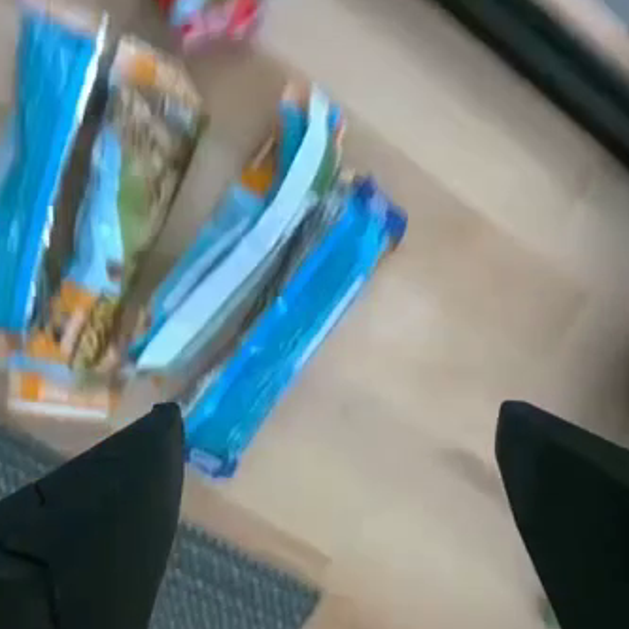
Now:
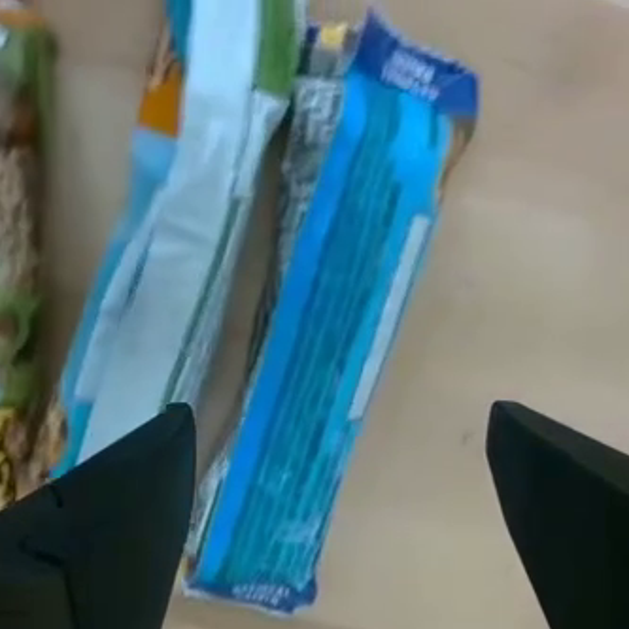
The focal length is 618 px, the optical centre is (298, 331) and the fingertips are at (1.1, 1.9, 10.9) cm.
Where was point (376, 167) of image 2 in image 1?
[350, 245]
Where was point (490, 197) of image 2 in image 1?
[396, 279]
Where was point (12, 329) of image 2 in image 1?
[136, 262]
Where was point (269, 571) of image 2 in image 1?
[216, 446]
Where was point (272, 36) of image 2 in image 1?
[326, 168]
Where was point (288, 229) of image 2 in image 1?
[296, 258]
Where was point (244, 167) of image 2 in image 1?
[292, 223]
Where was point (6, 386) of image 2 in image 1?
[122, 289]
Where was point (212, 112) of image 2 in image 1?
[290, 194]
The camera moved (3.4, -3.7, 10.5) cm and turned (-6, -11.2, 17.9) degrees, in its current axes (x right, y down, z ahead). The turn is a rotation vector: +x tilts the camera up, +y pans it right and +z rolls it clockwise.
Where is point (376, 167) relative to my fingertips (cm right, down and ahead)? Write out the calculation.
Same point in image 1: (350, 245)
Lens distortion: small
Without the rotation = (350, 245) rotated by (6, 11.2, -17.9) degrees = (434, 143)
Disparity in x = 434 − 376 = 58 px
Pixels from centre = 434 − 298 = 136 px
Depth = (focal length × move right − pixels from centre × move ahead) / disparity = (618 × 3.4 − 136 × 10.5) / 58 = (2101.2 − 1428) / 58 = 673.2 / 58 = 11.6 cm
Right of the camera = (x − centre x) × depth / focal length = (376 − 298) × 11.6 / 618 = 1.5 cm
Down from the camera = (y − centre y) × depth / focal length = (167 − 331) × 11.6 / 618 = -3.1 cm
From the fingertips = (right, down, depth) − fingertips = (1.5, -3.1, 11.6) − (1.1, 1.9, 10.9) = (0.4, -5.0, 0.7) cm
Between the fingers? no
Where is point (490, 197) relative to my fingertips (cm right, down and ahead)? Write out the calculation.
Same point in image 1: (396, 279)
Lens distortion: small
Without the rotation = (396, 279) rotated by (6, 11.2, -17.9) degrees = (493, 160)
Disparity in y = 160 − 197 = -37 px
Pixels from centre = 160 − 331 = -171 px
Depth = (focal length × move down − pixels from centre × move ahead) / disparity = (618 × (-3.7) − (-171) × 10.5) / (-37) = (-2286.6 − (-1795.5)) / (-37) = -491.1 / (-37) = 13.3 cm
Right of the camera = (x − centre x) × depth / focal length = (490 − 298) × 13.3 / 618 = 4.1 cm
Down from the camera = (y − centre y) × depth / focal length = (197 − 331) × 13.3 / 618 = -2.9 cm
From the fingertips = (right, down, depth) − fingertips = (4.1, -2.9, 13.3) − (1.1, 1.9, 10.9) = (3.0, -4.8, 2.4) cm
Between the fingers? no
